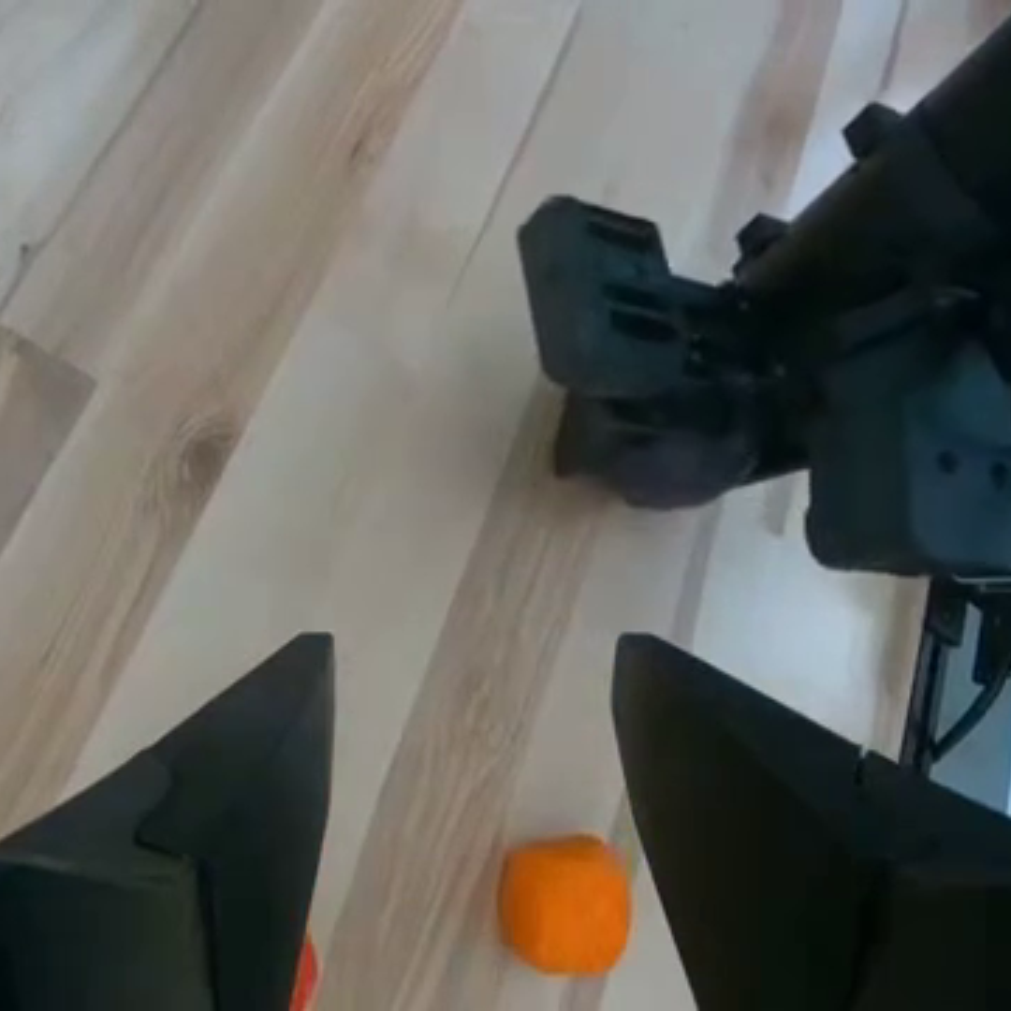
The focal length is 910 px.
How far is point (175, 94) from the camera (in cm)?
28.7
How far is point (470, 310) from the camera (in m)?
0.327
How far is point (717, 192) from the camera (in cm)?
40.0
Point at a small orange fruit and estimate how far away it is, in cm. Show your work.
Position in the image: (565, 886)
Edges: (501, 904), (630, 904)
Apparent size = 630 - 501 = 129 px
True size: about 4.0 cm
Distance = focal length * true size / apparent size = 910 * 4.0 / 129 = 28.2 cm
